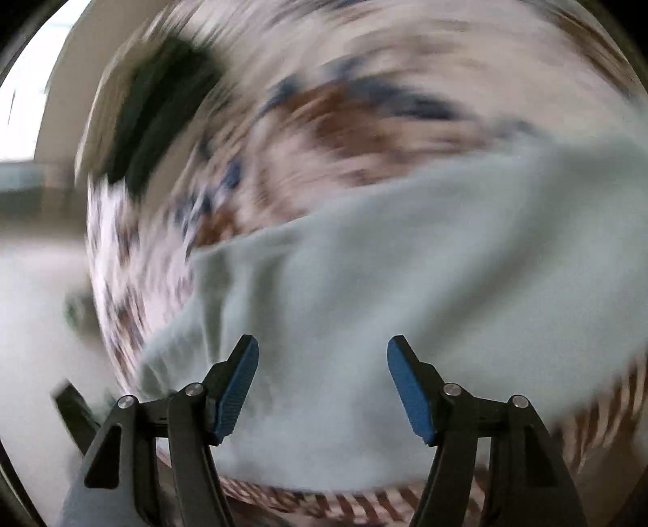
The pants at pixel <404, 283> and pixel <327, 256>: which is further from the camera?
pixel <327, 256>
what depth is pixel <364, 72> at
16.0 cm
How much distance separates the camera from pixel <303, 299>?
19.2 cm
camera to pixel <481, 99> distance pls
12.0 cm
How distant is the pants at pixel <404, 283> from pixel <327, 256>?
5.9 cm
